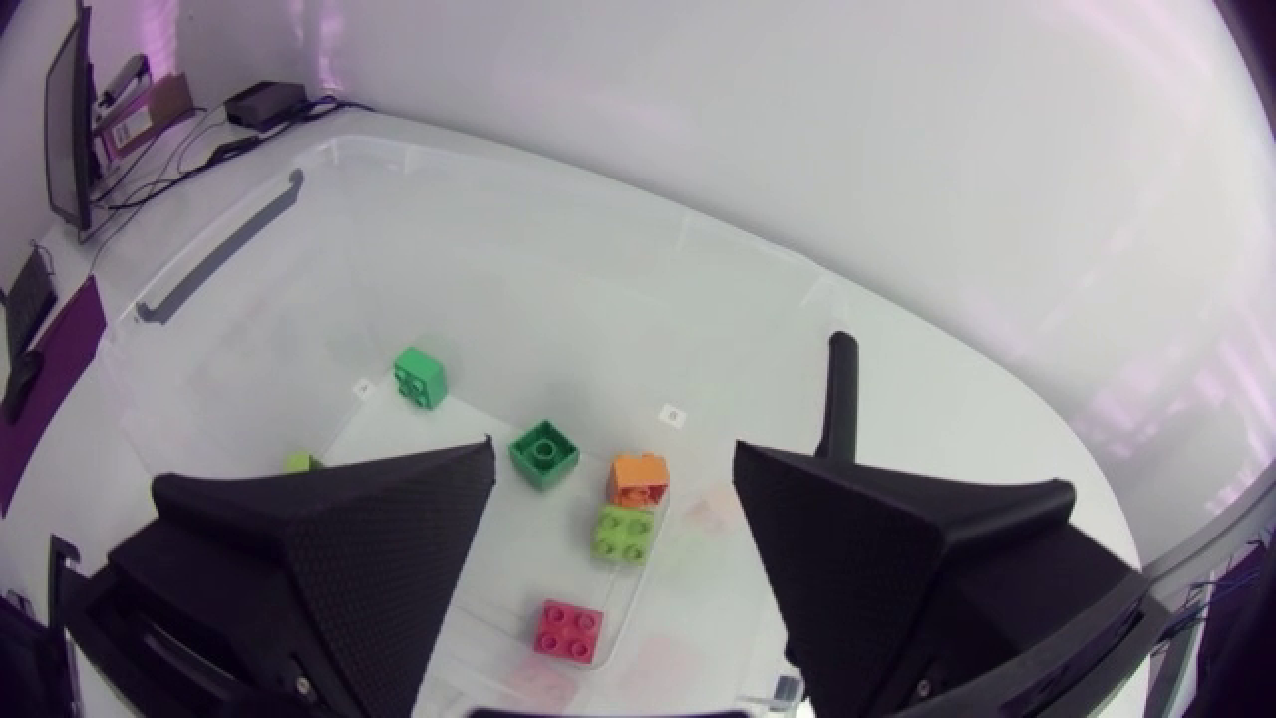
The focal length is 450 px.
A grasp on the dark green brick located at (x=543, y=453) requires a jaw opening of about 3.6 centimeters.
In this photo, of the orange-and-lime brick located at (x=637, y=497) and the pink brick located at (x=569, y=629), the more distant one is the orange-and-lime brick.
